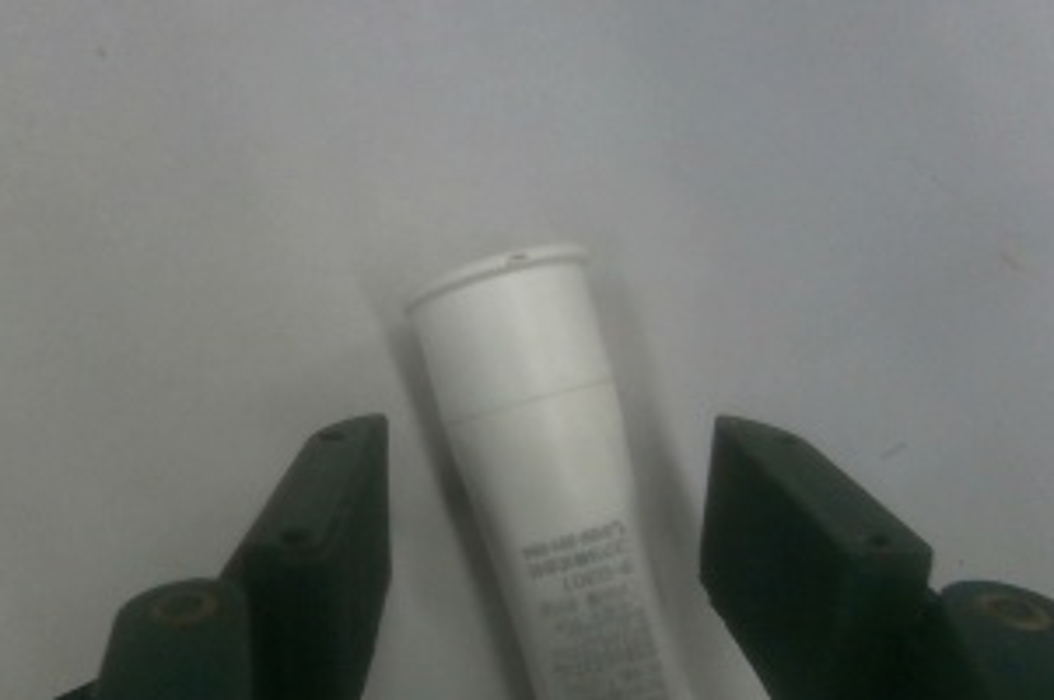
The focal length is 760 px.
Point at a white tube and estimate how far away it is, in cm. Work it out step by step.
Pixel: (502, 316)
Edges: (497, 575), (640, 539)
Apparent size = √((640 - 497)² + (575 - 539)²) = 147 px
Actual size ≈ 1.9 cm
Distance = focal length · actual size / apparent size = 760 · 1.9 / 147 = 9.8 cm
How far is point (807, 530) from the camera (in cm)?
7.2
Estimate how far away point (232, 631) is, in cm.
6.1
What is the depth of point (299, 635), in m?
0.066
